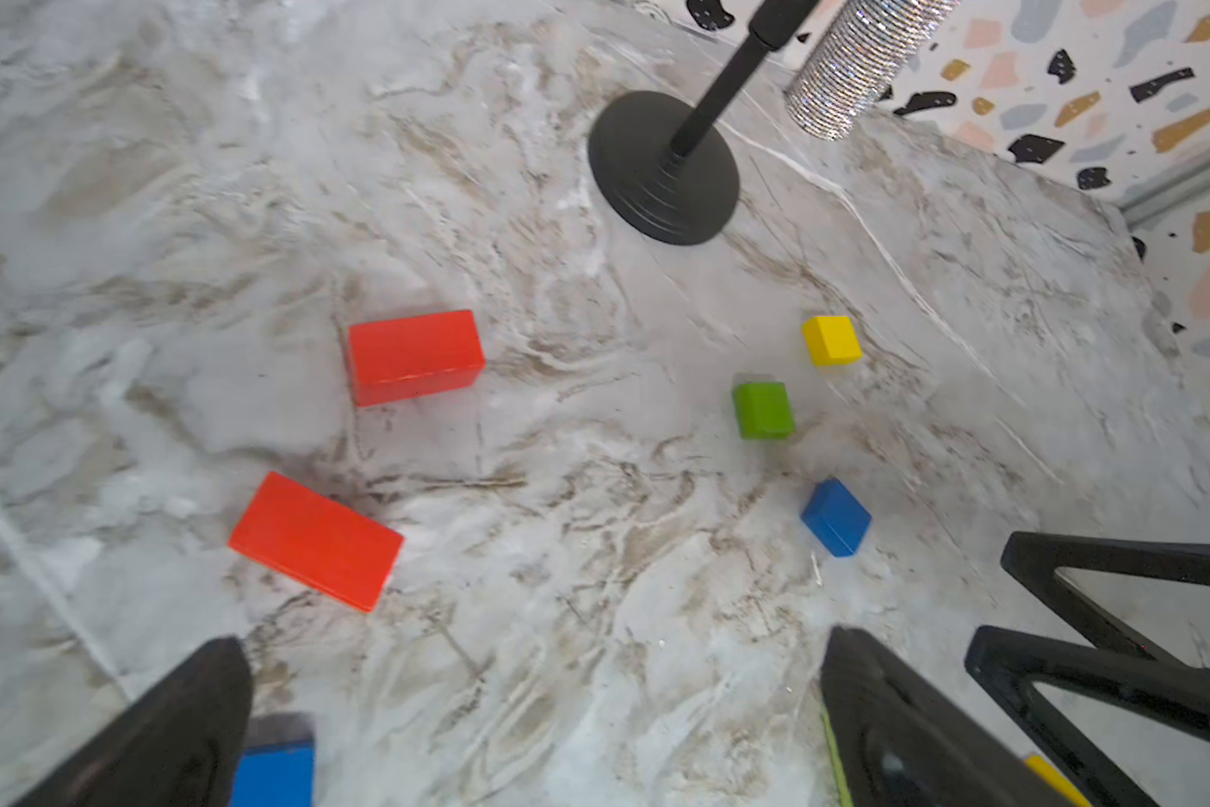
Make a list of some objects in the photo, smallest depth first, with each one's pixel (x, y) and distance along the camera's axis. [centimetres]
1. red rectangular block: [305, 536], 22.9 cm
2. red rectangular block: [393, 360], 26.8 cm
3. blue block: [833, 514], 33.7 cm
4. green cube: [764, 412], 34.8 cm
5. yellow cube: [830, 340], 38.9 cm

